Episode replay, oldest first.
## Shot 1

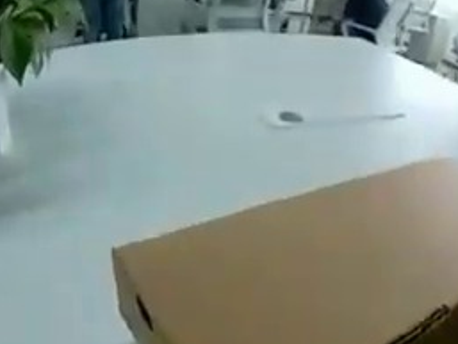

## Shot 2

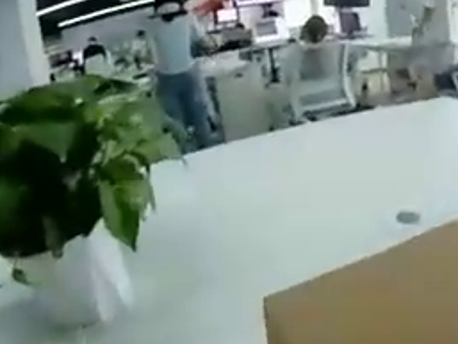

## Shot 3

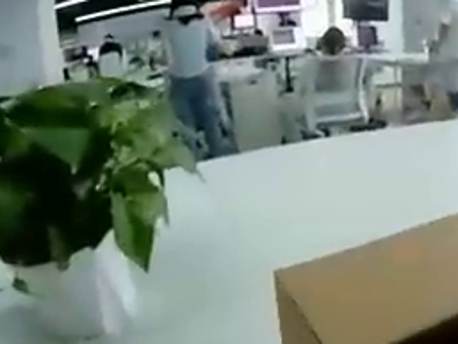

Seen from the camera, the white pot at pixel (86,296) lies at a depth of 40 centimeters.
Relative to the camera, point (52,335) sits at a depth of 44 centimeters.
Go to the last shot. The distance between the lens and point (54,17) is 491 centimeters.
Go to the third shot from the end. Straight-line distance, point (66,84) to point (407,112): 66 centimeters.
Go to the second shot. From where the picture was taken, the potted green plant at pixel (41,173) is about 35 centimeters away.
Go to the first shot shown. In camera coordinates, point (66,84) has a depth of 67 centimeters.
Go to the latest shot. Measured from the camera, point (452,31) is 304 centimeters away.
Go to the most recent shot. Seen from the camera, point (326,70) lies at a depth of 258 centimeters.
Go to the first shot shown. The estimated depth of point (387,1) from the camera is 302 centimeters.
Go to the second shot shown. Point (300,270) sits 47 centimeters from the camera.
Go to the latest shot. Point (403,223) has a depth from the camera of 56 centimeters.
